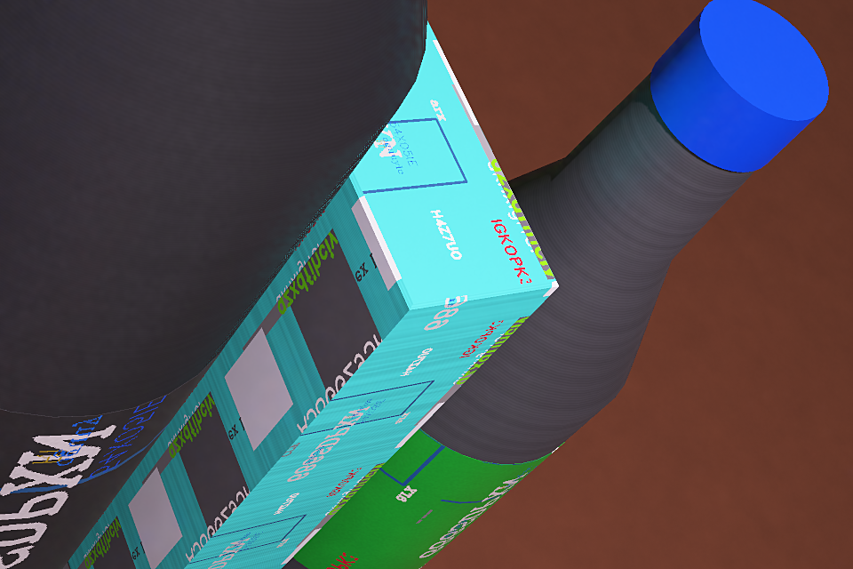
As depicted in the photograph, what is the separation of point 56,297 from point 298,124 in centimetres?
5.1

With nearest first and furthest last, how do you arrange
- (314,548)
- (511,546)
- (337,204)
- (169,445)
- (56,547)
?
(337,204)
(56,547)
(169,445)
(314,548)
(511,546)

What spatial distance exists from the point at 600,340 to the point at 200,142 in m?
0.146

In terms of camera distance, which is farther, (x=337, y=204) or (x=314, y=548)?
(x=314, y=548)

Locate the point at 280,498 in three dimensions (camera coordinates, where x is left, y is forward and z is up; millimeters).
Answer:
(33, 365, -48)

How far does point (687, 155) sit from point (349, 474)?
0.113 m

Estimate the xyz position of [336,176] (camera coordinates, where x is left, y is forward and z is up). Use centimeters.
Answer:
(1.4, 25.3, 1.7)

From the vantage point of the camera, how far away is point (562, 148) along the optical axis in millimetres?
2034

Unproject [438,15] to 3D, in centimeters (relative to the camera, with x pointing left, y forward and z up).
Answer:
(-1.5, 206.0, 34.3)

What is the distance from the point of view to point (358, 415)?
33.6cm

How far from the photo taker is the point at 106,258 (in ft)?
0.803

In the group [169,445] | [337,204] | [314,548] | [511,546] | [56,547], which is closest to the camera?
[337,204]

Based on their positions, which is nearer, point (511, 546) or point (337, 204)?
point (337, 204)

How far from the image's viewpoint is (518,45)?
2.102 metres

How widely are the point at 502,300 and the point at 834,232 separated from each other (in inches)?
77.51

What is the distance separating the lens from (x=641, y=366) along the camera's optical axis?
1.892 metres

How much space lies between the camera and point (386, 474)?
38.8 centimetres

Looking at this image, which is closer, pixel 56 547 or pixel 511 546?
pixel 56 547

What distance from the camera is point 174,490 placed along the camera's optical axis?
38.2 cm

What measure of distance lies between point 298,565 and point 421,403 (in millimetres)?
102

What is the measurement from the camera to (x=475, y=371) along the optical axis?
1.164ft

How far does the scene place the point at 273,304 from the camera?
13.18 inches

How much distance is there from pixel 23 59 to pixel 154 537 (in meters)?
0.199
